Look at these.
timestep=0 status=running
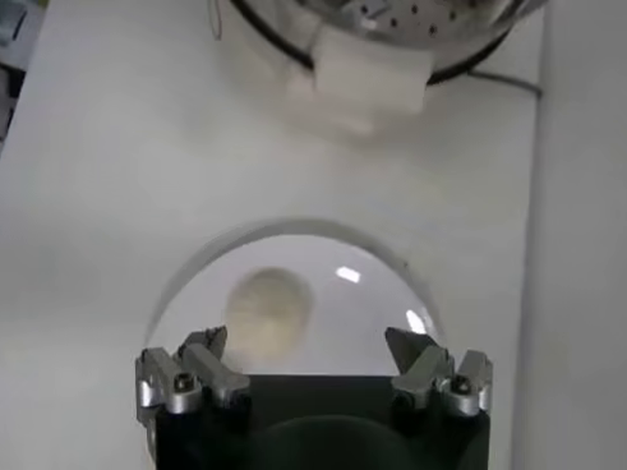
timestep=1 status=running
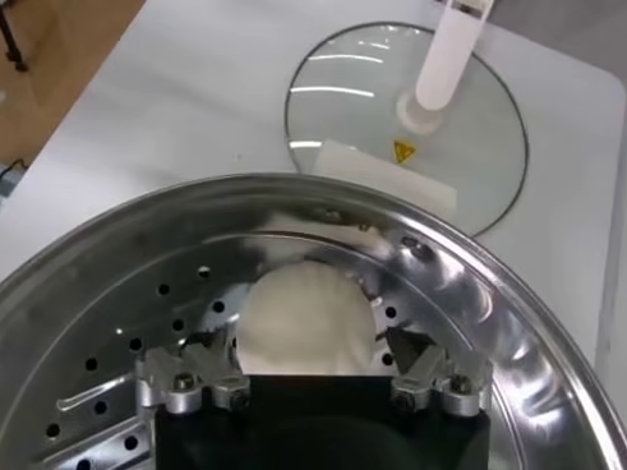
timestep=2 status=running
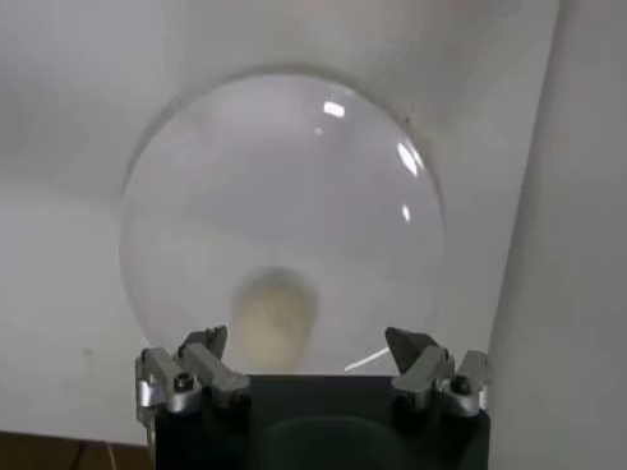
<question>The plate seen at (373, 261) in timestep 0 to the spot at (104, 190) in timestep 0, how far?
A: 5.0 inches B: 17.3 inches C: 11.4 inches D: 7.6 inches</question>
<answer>C</answer>
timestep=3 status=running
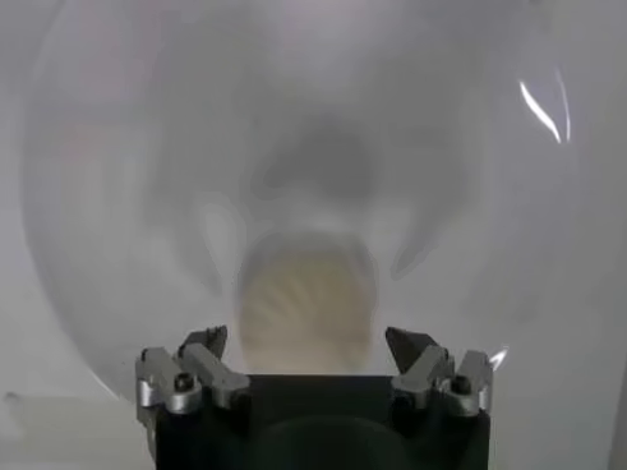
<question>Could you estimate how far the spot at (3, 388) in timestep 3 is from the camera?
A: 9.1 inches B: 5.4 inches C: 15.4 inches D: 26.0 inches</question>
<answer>A</answer>
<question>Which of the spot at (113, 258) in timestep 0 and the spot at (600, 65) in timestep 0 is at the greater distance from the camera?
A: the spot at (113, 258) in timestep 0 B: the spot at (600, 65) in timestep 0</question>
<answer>B</answer>
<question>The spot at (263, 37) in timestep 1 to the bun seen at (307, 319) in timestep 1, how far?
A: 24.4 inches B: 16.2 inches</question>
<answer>B</answer>
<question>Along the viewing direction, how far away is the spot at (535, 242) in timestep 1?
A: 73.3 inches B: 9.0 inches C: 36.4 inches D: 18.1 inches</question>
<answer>D</answer>
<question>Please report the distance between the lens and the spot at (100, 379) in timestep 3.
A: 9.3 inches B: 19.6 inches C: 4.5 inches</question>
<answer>A</answer>
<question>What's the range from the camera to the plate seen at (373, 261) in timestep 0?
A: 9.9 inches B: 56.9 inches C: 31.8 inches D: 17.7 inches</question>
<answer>D</answer>
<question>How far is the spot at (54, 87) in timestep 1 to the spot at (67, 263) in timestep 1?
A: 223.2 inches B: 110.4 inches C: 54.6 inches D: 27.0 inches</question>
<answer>C</answer>
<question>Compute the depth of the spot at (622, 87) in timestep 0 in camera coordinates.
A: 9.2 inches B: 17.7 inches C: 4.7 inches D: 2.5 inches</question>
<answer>B</answer>
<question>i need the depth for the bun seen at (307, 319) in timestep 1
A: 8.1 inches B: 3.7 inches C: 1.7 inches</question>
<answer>A</answer>
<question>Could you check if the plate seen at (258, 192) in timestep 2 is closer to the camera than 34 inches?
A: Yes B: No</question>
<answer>A</answer>
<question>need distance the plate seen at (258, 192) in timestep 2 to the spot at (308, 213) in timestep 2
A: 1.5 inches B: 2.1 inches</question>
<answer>B</answer>
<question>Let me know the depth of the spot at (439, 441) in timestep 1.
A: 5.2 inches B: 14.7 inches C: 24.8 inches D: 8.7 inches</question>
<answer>A</answer>
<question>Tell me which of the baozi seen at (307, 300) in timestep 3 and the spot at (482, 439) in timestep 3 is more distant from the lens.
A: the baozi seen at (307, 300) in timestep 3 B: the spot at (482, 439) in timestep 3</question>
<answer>A</answer>
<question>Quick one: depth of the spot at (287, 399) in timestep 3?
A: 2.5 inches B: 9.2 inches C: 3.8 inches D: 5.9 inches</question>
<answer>D</answer>
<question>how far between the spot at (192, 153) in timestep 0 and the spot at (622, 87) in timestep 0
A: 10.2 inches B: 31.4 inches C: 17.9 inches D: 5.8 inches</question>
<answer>C</answer>
